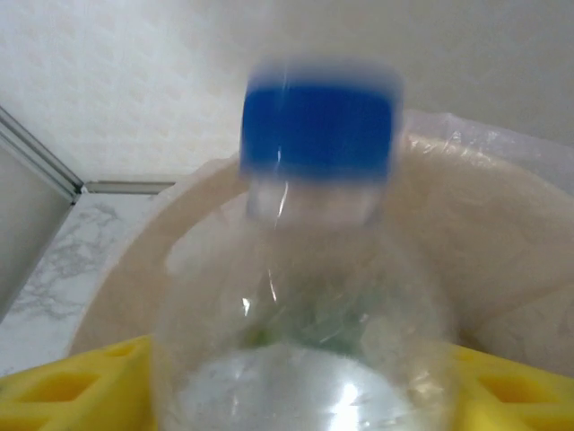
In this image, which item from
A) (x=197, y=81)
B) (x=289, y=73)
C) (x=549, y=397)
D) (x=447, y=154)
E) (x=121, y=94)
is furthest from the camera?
(x=121, y=94)

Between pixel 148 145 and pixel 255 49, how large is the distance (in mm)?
289

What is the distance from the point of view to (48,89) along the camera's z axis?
540 millimetres

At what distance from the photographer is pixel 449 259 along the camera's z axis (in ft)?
0.838

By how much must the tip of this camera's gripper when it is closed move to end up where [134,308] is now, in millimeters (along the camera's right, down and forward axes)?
(-91, 17, 115)

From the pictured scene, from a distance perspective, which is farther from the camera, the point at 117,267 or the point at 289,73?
the point at 289,73

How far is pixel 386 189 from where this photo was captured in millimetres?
233

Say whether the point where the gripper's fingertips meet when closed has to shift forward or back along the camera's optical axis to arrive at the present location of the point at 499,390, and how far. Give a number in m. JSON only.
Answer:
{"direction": "back", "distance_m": 0.023}

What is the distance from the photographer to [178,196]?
0.709 feet

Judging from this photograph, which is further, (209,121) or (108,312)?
(209,121)

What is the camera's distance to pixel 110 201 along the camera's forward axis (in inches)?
27.09

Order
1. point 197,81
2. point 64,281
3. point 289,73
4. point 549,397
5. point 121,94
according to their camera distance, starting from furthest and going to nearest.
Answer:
point 64,281, point 121,94, point 197,81, point 289,73, point 549,397

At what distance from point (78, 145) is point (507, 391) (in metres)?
0.745

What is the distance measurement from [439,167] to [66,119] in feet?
2.042

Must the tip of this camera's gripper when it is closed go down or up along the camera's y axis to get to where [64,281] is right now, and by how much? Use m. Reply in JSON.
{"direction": "down", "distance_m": 0.072}

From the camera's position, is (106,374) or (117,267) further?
(117,267)

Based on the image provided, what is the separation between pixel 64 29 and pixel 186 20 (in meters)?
0.173

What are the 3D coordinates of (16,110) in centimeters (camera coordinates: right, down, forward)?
(-46.8, -18.6, 60.5)

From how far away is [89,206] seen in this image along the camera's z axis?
0.697m

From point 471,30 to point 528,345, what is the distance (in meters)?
0.294

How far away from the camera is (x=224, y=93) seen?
47.4 centimetres

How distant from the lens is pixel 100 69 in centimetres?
48.2

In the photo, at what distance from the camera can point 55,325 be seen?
0.554m

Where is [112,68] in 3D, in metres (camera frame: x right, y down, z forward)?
(-0.237, -0.204, 0.477)

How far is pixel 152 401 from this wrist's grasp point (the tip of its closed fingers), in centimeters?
3.4

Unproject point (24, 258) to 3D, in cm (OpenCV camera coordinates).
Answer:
(-51.6, 7.8, 68.7)

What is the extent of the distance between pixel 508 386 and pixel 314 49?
1.290ft
